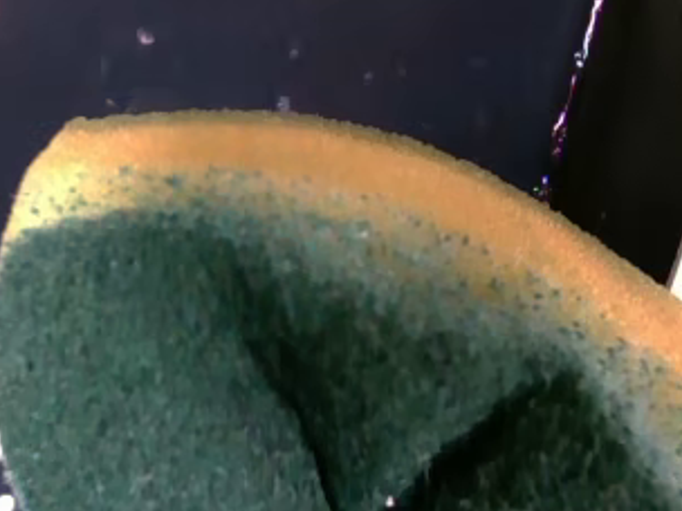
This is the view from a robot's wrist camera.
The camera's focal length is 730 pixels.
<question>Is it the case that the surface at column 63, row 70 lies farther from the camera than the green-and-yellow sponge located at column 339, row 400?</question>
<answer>yes</answer>
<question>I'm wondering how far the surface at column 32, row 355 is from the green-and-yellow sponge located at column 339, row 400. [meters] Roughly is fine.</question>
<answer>0.03</answer>
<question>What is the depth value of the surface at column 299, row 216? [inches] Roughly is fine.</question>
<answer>2</answer>
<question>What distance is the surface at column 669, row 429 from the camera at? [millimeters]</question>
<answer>62</answer>
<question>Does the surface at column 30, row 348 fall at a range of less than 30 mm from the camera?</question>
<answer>no</answer>
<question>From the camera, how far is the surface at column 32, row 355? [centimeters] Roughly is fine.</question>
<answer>6</answer>
